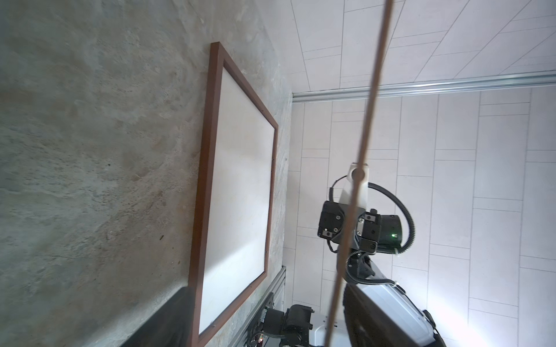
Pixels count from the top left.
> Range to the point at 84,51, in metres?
Approximately 0.149 metres.
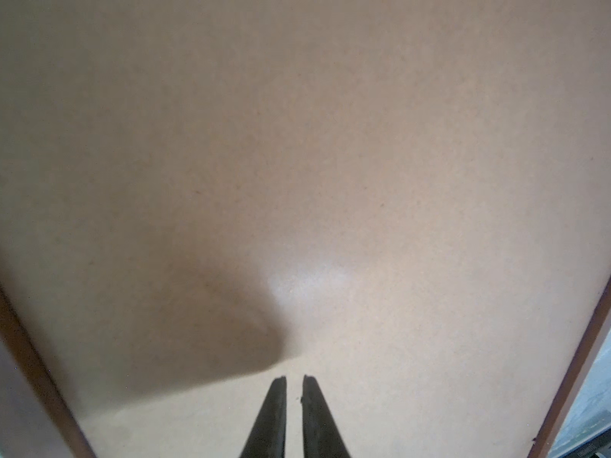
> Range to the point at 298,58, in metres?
Approximately 0.074 metres.
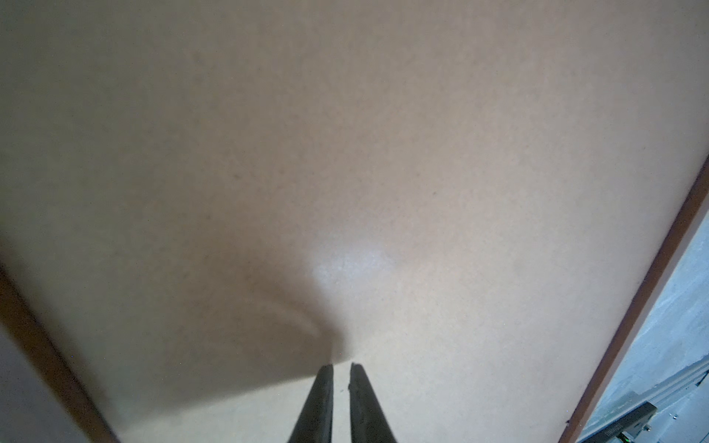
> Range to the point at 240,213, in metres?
Approximately 0.067 metres.
